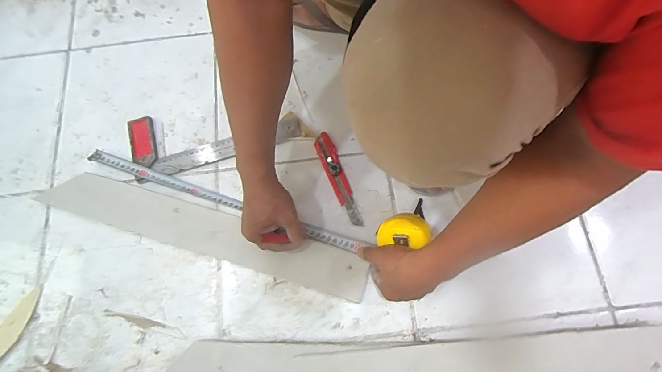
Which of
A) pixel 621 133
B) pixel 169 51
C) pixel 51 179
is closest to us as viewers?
pixel 621 133

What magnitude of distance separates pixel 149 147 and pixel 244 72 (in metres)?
0.313

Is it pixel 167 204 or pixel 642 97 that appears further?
pixel 167 204

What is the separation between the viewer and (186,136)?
0.583 meters

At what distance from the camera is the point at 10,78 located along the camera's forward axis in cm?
60.6

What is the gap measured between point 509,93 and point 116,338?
60.3cm

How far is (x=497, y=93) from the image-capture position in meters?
0.184

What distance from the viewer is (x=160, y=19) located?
65.1 centimetres

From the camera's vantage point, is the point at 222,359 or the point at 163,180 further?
the point at 163,180

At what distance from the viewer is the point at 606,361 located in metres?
0.434

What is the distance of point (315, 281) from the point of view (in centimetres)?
49.1

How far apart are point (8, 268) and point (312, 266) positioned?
0.503 meters

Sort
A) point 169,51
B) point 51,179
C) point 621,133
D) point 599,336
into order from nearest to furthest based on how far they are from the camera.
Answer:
point 621,133, point 599,336, point 51,179, point 169,51

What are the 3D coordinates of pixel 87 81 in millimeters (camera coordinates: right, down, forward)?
(-476, -204, 627)

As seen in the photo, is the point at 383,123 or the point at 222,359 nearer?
the point at 383,123

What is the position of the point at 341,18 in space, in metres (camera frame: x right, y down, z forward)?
(0.020, -0.303, 0.579)

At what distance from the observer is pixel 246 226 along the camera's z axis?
44.7 centimetres

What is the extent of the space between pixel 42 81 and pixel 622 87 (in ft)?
2.824

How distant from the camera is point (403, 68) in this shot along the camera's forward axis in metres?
0.187

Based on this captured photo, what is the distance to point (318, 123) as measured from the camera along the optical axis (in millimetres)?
579

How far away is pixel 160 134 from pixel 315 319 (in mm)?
424

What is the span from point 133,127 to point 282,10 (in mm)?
396

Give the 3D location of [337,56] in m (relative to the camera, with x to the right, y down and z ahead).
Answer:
(0.012, -0.253, 0.625)
